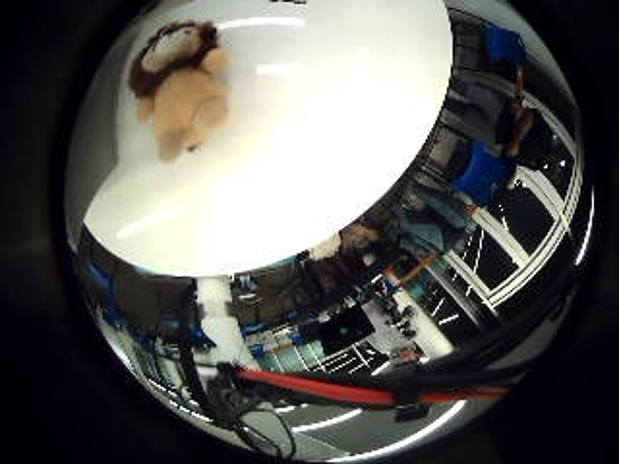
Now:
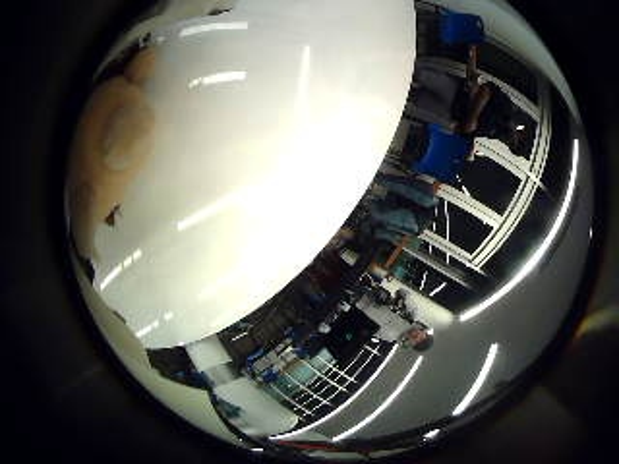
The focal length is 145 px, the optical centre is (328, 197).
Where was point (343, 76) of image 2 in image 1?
[368, 90]
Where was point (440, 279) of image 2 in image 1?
[454, 310]
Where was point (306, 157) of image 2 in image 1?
[333, 148]
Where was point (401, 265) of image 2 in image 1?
[420, 284]
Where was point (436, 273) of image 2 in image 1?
[452, 303]
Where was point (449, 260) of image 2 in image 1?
[469, 292]
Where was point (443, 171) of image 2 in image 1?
[482, 193]
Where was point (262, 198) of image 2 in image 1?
[297, 169]
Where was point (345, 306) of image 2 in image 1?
[350, 302]
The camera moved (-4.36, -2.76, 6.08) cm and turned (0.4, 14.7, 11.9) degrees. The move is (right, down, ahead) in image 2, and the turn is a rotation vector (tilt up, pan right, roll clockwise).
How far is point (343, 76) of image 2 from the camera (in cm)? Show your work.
In image 1: (368, 90)
Lens distortion: too large to triangulate
Depth ~ 15.2 cm
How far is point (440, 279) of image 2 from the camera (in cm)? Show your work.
In image 1: (454, 310)
Lens distortion: too large to triangulate
Depth ~ 471.9 cm
